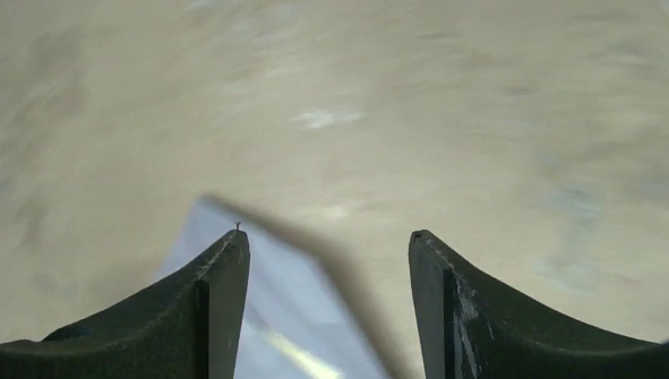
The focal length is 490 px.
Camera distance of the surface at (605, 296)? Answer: Around 256 millimeters.
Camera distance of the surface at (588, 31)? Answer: Around 249 millimeters.
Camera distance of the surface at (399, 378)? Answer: Around 313 millimeters.
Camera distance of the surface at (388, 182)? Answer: Around 306 millimeters.
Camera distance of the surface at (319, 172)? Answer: Around 327 millimeters.
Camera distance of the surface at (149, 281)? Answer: Around 408 millimeters.
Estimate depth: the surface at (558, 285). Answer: Close to 266 millimeters.
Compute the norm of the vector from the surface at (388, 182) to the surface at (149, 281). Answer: About 228 millimeters, straight-line.
